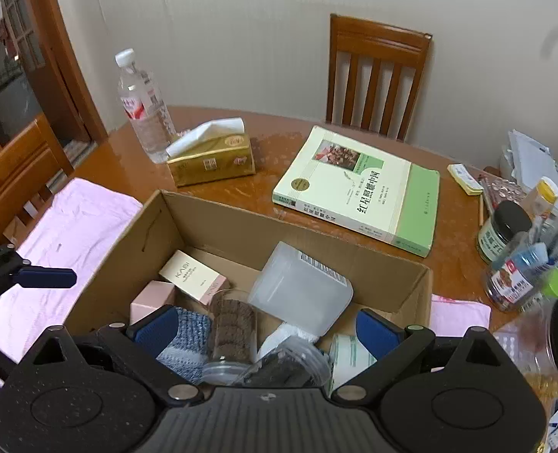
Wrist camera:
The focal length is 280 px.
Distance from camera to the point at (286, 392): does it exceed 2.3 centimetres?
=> yes
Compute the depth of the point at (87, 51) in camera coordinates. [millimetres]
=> I'd say 1361 millimetres.
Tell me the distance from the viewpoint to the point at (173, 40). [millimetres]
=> Its depth is about 1177 millimetres.
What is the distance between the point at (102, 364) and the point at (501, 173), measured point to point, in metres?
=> Best guess: 1.331 metres.
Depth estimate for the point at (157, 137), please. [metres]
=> It's roughly 0.457 metres from the lens.
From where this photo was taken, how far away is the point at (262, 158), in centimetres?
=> Roughly 49.0 centimetres.
